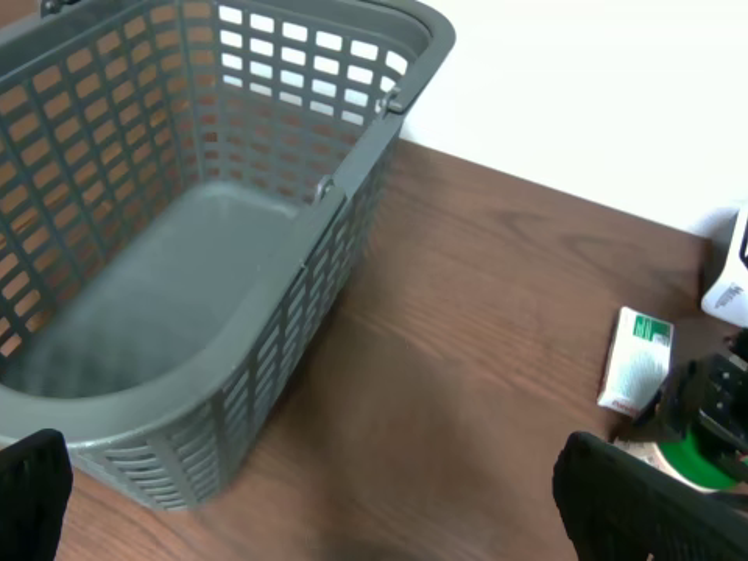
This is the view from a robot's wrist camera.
Question: The green lid at [681, 452]: left or right of the hand?
Answer: Right

Question: How far is it, along the gripper's heading, from the fingertips to the green lid at [681, 452]?
Answer: 20.6 centimeters

